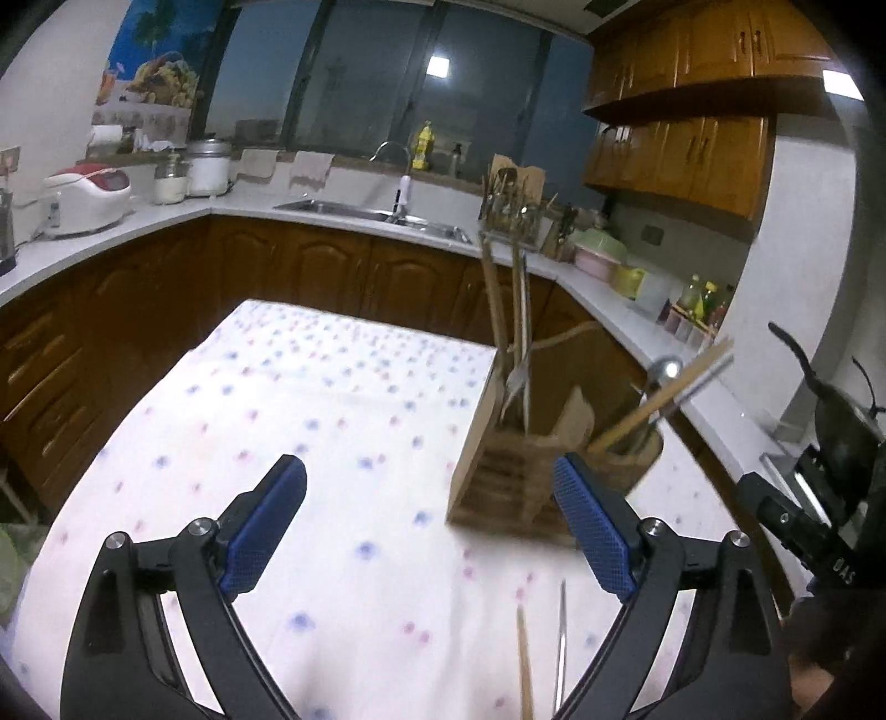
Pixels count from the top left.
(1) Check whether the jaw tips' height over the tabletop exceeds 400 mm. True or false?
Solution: false
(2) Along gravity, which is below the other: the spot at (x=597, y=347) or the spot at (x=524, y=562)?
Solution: the spot at (x=524, y=562)
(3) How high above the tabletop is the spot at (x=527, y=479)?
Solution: ~75 mm
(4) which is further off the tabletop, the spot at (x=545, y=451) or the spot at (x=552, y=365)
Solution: the spot at (x=552, y=365)
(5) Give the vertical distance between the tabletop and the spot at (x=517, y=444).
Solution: ~106 mm
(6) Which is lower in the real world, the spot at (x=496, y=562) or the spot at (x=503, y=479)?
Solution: the spot at (x=496, y=562)
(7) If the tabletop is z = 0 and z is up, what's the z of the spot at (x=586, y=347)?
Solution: ~165 mm
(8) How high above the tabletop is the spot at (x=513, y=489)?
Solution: ~60 mm
